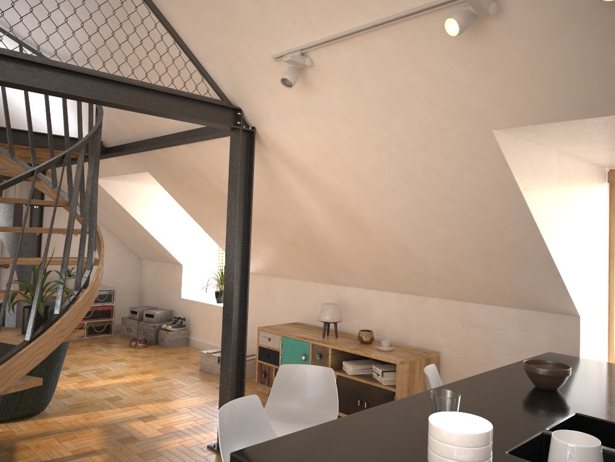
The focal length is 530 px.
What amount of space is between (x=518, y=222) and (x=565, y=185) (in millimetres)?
544

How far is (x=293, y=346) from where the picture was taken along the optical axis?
16.4 ft

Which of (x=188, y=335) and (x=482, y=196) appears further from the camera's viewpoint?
(x=188, y=335)

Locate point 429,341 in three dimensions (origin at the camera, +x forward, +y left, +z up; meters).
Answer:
(4.63, -1.06, -1.16)

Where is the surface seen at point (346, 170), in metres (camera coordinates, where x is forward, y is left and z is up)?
(3.84, -0.28, 0.27)

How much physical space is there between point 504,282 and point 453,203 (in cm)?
85

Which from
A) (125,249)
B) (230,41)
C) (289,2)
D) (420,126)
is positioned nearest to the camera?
(289,2)

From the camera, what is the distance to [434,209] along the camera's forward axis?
3.67m

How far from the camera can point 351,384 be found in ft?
14.7

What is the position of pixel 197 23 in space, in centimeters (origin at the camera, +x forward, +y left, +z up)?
(344, 71, 119)

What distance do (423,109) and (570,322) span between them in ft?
6.57

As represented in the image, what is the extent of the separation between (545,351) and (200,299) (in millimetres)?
4789

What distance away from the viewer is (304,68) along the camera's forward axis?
326 centimetres

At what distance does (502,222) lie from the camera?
341 centimetres

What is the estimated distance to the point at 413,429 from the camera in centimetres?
189

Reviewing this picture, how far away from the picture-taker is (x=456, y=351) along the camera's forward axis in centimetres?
444

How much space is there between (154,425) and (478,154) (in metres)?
3.30

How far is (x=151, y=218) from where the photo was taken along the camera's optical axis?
7.28 metres

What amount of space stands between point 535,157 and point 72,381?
4847mm

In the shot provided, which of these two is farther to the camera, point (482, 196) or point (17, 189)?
point (17, 189)

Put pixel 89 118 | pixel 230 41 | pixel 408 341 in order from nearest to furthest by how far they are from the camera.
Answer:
pixel 230 41 < pixel 89 118 < pixel 408 341

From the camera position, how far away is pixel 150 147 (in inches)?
196
